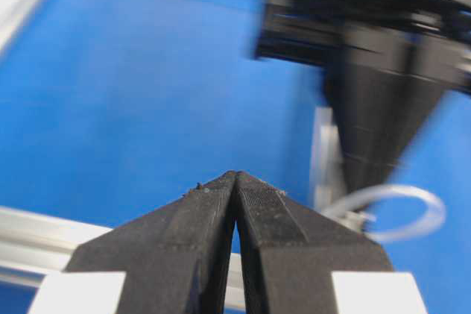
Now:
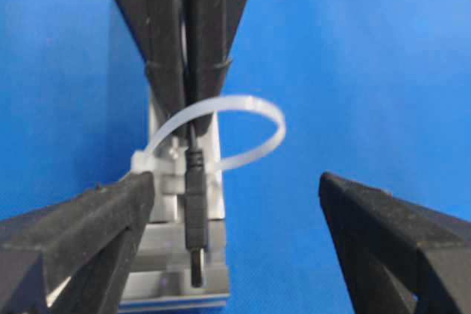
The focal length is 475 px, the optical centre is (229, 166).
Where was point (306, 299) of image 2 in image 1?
out of view
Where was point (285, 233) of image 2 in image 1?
hidden
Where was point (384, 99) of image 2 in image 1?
out of view
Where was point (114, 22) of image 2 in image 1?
[289, 122]
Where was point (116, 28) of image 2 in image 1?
[291, 127]
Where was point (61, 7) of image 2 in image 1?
[252, 104]
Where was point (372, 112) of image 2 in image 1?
out of view
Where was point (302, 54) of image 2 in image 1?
[430, 174]
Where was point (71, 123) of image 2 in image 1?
hidden
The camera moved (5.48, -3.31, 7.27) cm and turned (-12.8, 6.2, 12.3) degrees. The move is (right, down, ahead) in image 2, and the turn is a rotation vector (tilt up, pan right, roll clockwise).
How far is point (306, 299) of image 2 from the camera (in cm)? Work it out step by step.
Match in image 1: out of view, so can't triangulate
Depth ~ 20.6 cm
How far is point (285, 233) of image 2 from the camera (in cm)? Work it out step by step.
Match in image 1: hidden, so can't triangulate
Depth ~ 21.8 cm
